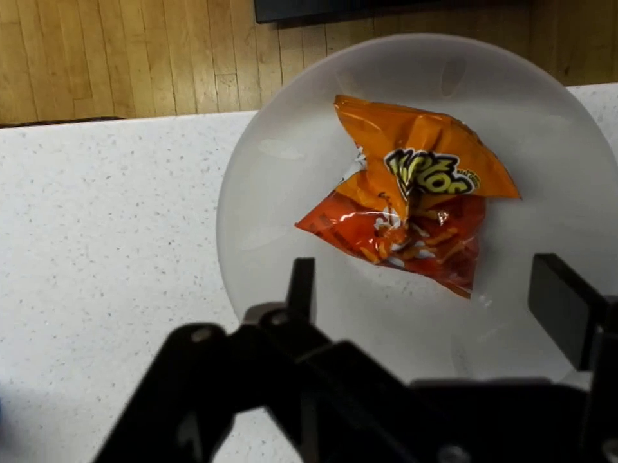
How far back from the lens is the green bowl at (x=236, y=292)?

I can't find the green bowl in this picture.

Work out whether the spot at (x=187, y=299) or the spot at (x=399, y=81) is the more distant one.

The spot at (x=187, y=299) is more distant.

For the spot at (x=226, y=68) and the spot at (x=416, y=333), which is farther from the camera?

The spot at (x=226, y=68) is further away.

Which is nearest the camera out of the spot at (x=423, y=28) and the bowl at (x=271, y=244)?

The bowl at (x=271, y=244) is nearer the lens.

